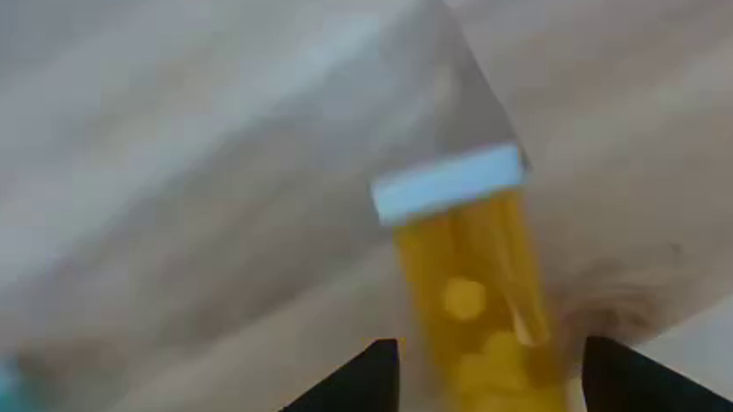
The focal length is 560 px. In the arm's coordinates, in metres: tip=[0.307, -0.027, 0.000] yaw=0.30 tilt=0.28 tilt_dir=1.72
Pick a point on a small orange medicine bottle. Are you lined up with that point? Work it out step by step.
Small orange medicine bottle: pixel (487, 365)
Spot straight below the gripper: (490, 360)
Error right in the picture ≈ -0.001 m
Error up in the picture ≈ -0.002 m
Picture right, in the arm's axes = (cos(yaw), sin(yaw)) = (cos(0.30), sin(0.30)) = (0.955, 0.296)
Picture up, in the arm's axes = (-sin(yaw), cos(yaw)) = (-0.296, 0.955)
Move = error right × picture right + error up × picture up = -0.001 × (0.955, 0.296) + (-0.002) × (-0.296, 0.955) = (0.000, -0.002) m
New position = tip + move = (0.307, -0.027) + (0.000, -0.002) = (0.307, -0.029) m
Length of the move = √(0.000² + (-0.002)²) = 0.002 m
Lined up (within 0.02 m)? 0.002 < 0.02, so yes
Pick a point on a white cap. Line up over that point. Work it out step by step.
White cap: pixel (447, 183)
Spot straight below the gripper: (490, 360)
Error right in the picture ≈ -0.009 m
Error up in the picture ≈ 0.034 m
Picture right, in the arm's axes = (cos(yaw), sin(yaw)) = (cos(0.30), sin(0.30)) = (0.955, 0.296)
Picture up, in the arm's axes = (-sin(yaw), cos(yaw)) = (-0.296, 0.955)
Move = error right × picture right + error up × picture up = -0.009 × (0.955, 0.296) + 0.034 × (-0.296, 0.955) = (-0.019, 0.030) m
New position = tip + move = (0.307, -0.027) + (-0.019, 0.030) = (0.288, 0.003) m
Length of the move = √((-0.019)² + 0.030²) = 0.036 m
Lined up before the move (within 0.02 m)? 0.036 ≥ 0.02, so no
